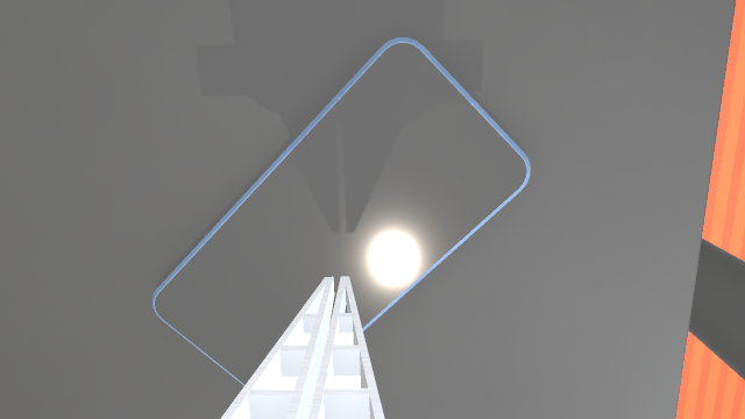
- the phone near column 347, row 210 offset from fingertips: Right: 0.2 centimetres, then up: 1.9 centimetres, then forward: 3.0 centimetres
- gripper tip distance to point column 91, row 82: 12.7 centimetres
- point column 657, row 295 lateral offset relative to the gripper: Right: 13.5 centimetres
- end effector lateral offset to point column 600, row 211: Right: 10.6 centimetres
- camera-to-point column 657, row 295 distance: 20.6 centimetres
